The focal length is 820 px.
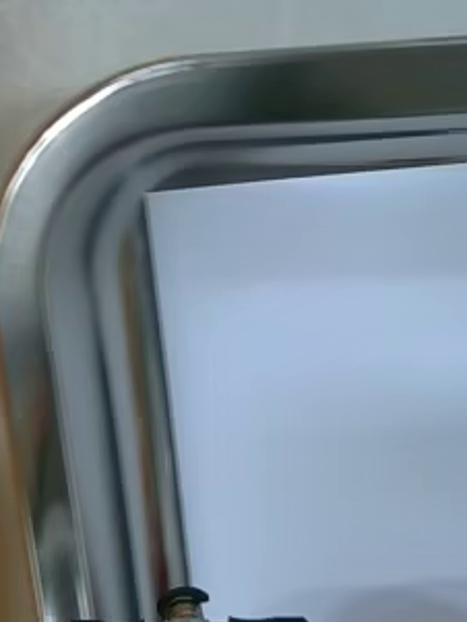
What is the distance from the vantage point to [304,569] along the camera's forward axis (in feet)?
0.636

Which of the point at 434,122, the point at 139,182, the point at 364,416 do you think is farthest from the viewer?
the point at 364,416

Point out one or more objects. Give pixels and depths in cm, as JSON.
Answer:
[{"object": "metal tray", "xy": [94, 306], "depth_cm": 15.9}]

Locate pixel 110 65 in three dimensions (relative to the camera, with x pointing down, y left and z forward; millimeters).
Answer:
(-49, 25, 159)

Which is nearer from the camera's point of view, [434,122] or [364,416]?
[434,122]

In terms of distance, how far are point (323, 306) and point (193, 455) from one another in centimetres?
4.5

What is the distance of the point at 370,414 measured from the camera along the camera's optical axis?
180mm

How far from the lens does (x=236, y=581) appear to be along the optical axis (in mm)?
195

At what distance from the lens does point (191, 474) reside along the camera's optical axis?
0.185 m

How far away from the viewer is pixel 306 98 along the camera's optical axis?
0.428 ft

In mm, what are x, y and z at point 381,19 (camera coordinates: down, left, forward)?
(-57, -29, 156)

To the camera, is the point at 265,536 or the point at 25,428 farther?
the point at 265,536

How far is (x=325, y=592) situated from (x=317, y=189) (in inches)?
3.80

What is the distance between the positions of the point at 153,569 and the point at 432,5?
0.439ft

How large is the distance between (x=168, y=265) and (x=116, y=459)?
1.66 inches

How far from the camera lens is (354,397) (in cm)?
17.9

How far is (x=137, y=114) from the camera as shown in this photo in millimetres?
132

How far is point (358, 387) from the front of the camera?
0.585 feet
